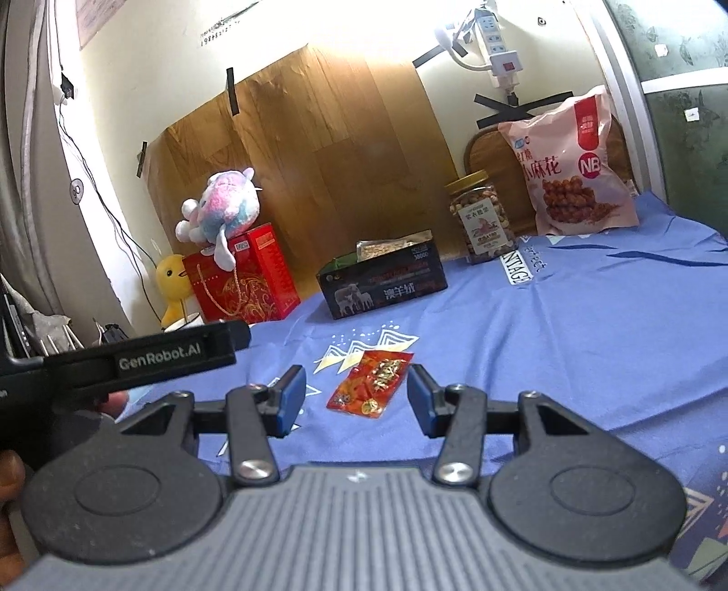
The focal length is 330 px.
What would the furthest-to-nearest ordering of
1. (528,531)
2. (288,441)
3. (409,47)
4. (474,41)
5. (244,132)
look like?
(244,132) → (409,47) → (474,41) → (288,441) → (528,531)

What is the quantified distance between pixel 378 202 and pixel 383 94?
0.229 meters

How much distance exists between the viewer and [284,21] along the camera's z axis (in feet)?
1.853

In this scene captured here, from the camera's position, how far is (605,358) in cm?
23.6

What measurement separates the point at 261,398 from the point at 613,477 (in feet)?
0.300

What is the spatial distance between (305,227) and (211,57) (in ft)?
1.648

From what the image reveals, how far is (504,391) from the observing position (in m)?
0.266

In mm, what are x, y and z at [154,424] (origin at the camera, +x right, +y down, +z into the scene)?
(-52, 35, 72)

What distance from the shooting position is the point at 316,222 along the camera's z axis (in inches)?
28.97

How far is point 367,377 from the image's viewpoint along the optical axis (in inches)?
14.40

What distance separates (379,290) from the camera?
0.552 m

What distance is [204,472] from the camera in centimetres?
5.2

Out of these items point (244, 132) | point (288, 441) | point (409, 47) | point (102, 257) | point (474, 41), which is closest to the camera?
point (288, 441)

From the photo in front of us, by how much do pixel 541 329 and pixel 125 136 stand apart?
1081 millimetres

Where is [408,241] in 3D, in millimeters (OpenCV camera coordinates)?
(100, -93, 612)

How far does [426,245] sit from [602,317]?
29.1 centimetres

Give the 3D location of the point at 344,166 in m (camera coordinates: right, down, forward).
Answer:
(-0.019, -0.259, 0.669)

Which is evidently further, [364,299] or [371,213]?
[371,213]

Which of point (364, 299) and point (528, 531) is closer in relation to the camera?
point (528, 531)

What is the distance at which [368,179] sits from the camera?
0.671 meters

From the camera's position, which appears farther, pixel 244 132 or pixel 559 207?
pixel 244 132

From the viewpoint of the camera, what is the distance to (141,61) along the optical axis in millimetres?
648

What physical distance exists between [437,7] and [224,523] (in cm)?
76.6
